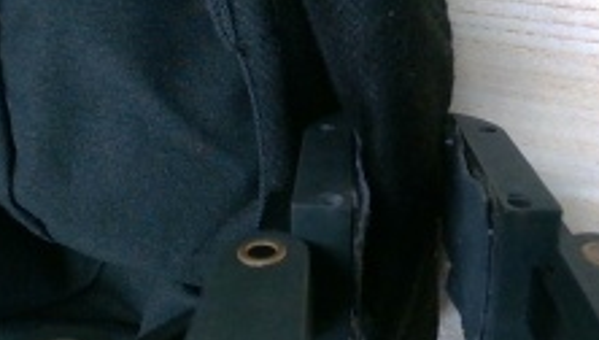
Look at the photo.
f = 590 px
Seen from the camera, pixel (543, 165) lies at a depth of 12.1cm.
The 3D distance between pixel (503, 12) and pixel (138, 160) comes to 7.7cm.
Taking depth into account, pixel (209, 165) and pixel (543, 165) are 7.1cm apart.
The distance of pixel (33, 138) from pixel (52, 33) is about 1.8cm.
